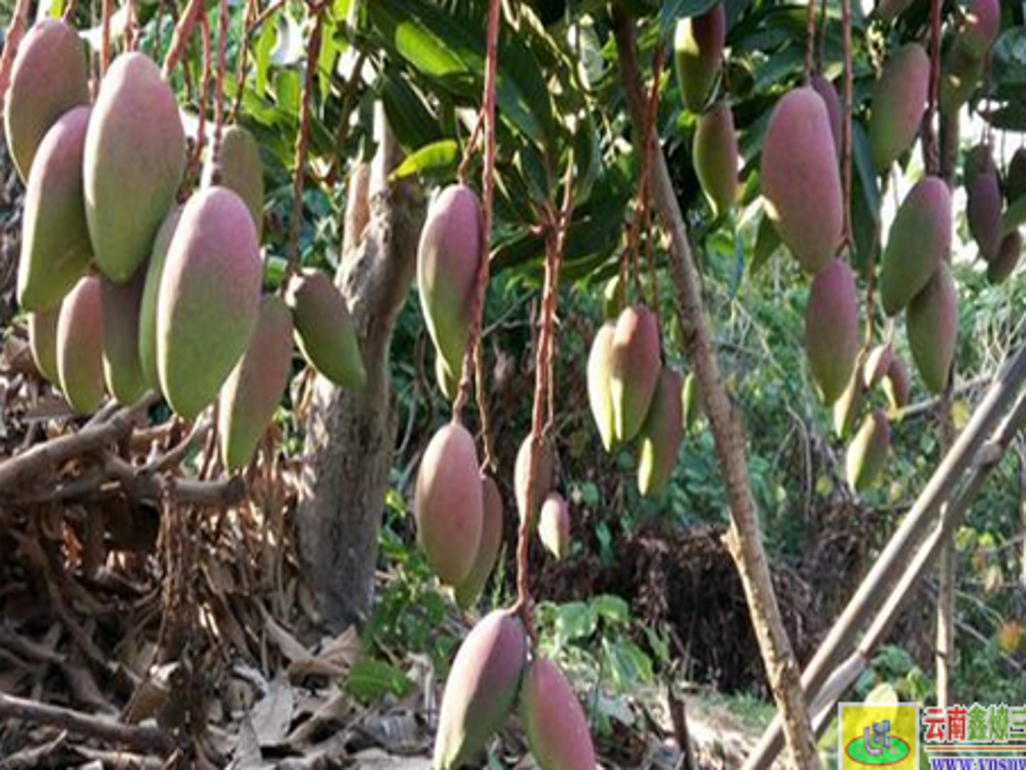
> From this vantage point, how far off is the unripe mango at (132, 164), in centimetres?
approx. 115.5 centimetres
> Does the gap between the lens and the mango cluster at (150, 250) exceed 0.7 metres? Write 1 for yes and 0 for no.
1
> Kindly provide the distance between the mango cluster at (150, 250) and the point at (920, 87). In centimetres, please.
approx. 68.3 centimetres
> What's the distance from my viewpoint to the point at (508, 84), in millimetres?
approx. 1596 millimetres
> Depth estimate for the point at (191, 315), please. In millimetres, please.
approx. 1131 millimetres
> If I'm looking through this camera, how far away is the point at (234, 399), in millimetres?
approx. 1304 millimetres
